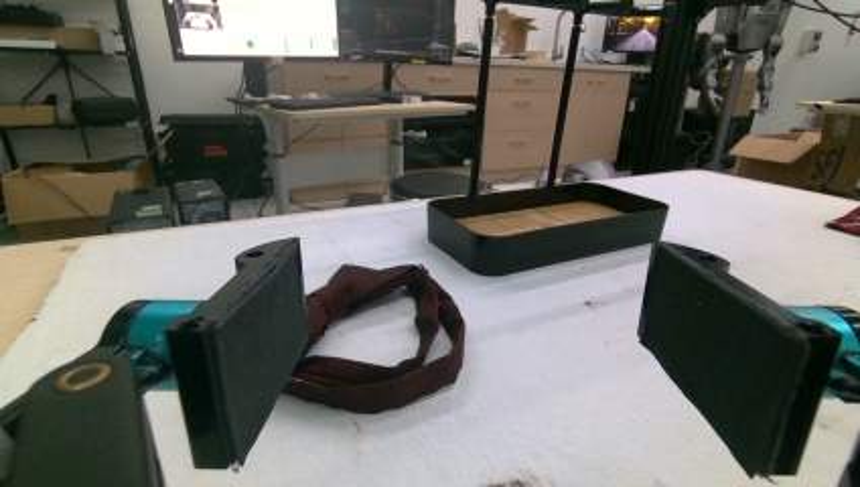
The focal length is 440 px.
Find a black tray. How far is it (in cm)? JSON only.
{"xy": [493, 256], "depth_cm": 30.5}
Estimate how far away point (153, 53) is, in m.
2.508
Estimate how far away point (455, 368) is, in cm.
20.2
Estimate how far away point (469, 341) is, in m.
0.237
